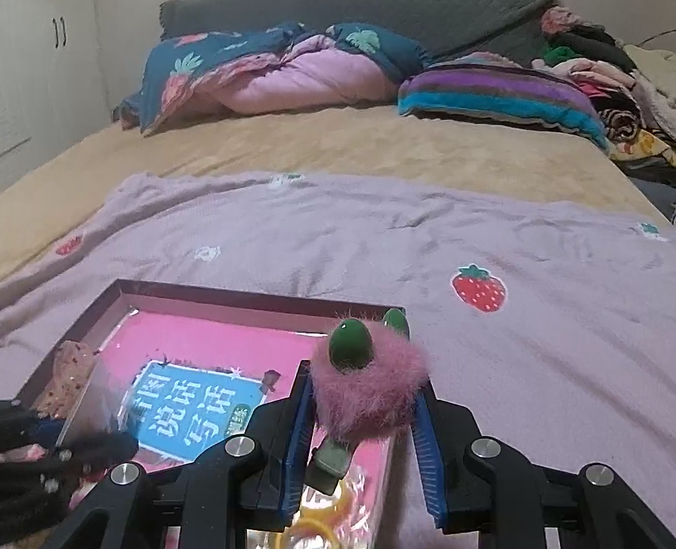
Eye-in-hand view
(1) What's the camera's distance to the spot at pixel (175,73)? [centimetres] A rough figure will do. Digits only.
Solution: 108
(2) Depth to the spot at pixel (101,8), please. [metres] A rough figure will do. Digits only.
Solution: 1.86
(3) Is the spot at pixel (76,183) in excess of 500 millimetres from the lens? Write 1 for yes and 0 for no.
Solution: 1
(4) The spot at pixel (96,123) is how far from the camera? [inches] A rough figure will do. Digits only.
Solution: 89
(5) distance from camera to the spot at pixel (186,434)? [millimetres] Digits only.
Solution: 253
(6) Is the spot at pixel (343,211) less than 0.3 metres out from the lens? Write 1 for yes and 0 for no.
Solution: 0
